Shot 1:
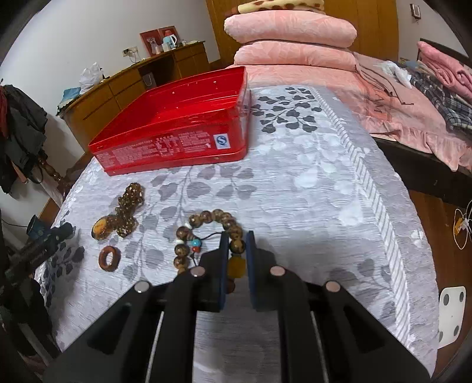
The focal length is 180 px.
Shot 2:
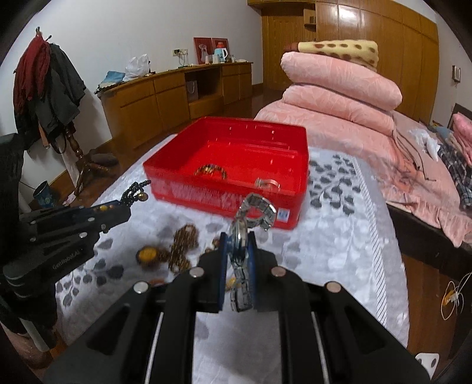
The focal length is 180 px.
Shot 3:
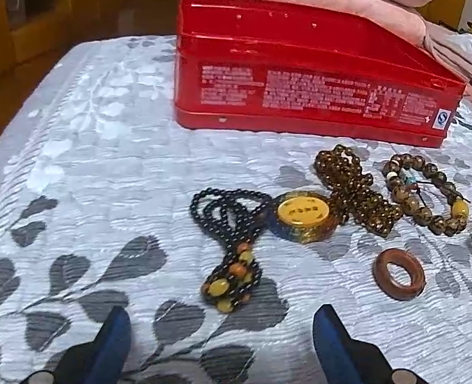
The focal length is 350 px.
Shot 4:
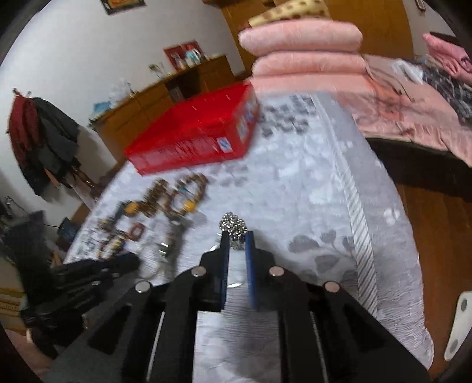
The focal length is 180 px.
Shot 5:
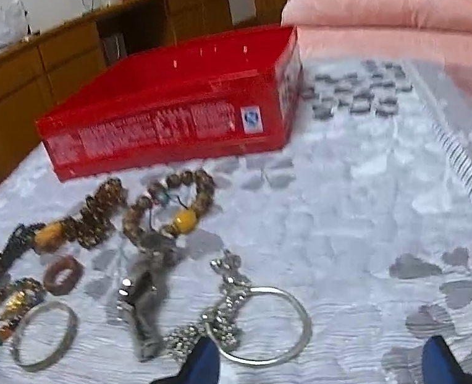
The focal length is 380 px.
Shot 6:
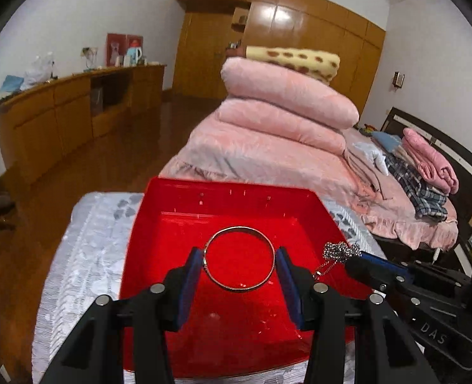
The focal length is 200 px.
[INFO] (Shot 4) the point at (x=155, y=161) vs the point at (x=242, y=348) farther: point at (x=155, y=161)
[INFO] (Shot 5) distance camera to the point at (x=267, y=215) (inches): 9.4
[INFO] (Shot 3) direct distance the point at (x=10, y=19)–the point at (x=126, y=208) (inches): 75.5
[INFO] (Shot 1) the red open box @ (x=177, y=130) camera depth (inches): 7.3
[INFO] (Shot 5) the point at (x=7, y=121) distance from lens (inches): 58.0
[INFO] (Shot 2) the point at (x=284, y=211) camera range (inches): 8.7
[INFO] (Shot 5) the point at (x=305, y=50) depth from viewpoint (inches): 33.8
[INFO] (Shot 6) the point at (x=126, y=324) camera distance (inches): 2.3
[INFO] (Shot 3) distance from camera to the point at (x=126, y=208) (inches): 7.0
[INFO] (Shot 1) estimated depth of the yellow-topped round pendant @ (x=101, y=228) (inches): 6.8
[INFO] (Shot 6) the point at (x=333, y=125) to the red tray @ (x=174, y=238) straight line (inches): 33.5
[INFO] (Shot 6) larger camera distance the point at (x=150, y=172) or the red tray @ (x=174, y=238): point at (x=150, y=172)
